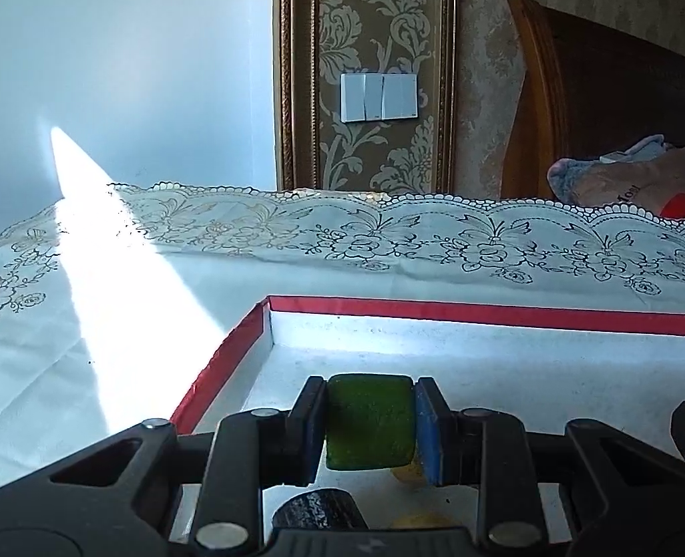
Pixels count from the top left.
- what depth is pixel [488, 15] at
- 101.8 cm
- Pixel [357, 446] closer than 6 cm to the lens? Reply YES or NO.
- NO
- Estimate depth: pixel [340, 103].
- 85.3 cm
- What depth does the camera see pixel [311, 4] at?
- 74.6 cm
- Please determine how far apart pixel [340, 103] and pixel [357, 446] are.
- 80.0 cm
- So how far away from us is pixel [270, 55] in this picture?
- 75.3 cm
